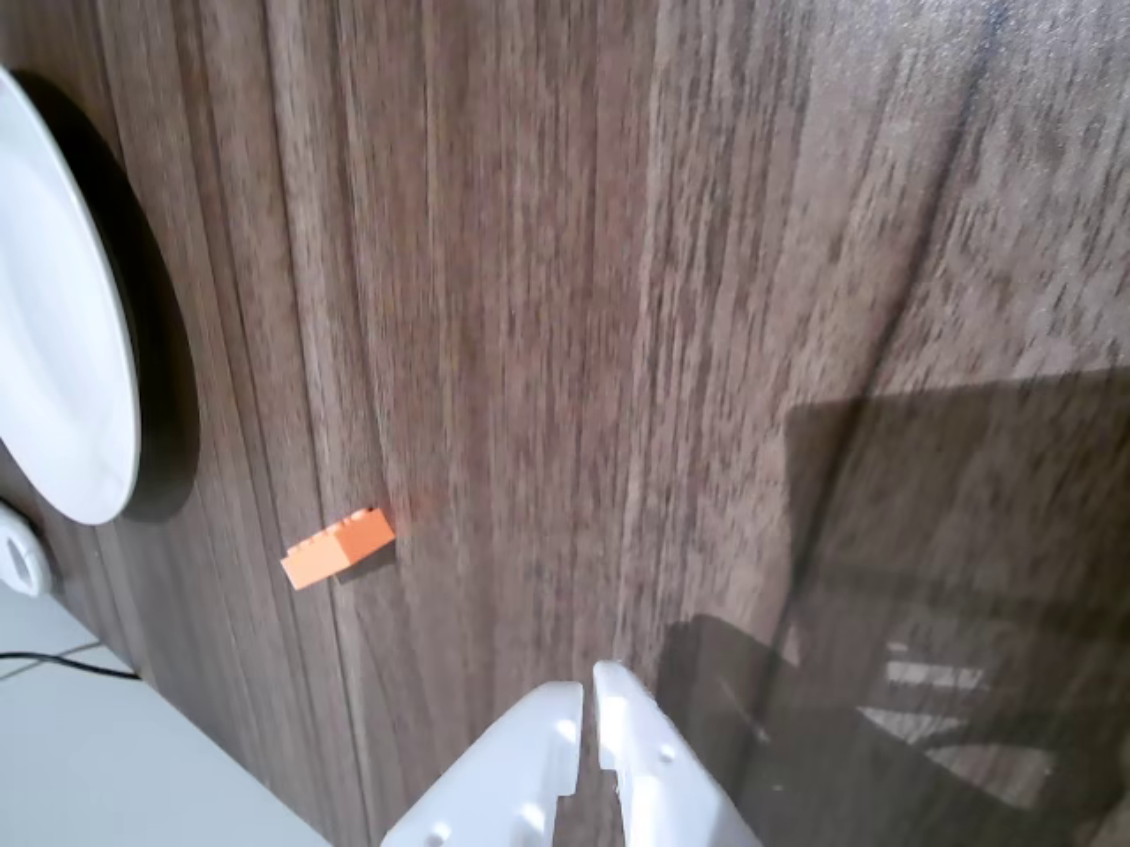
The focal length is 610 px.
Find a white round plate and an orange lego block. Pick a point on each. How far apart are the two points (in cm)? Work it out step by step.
White round plate: pixel (67, 380), depth ≈ 26.9 cm
Orange lego block: pixel (320, 556), depth ≈ 17.5 cm
Offset in the image plane ≈ 15.4 cm
Depth offset = 26.9 - 17.5 = 9.4 cm
Total distance = sqrt(offset in the image plane^2 + depth offset^2) = sqrt(15.4^2 + 9.4^2) = 18.0 cm
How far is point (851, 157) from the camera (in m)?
0.087
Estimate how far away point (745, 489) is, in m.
0.112
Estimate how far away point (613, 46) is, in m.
0.099
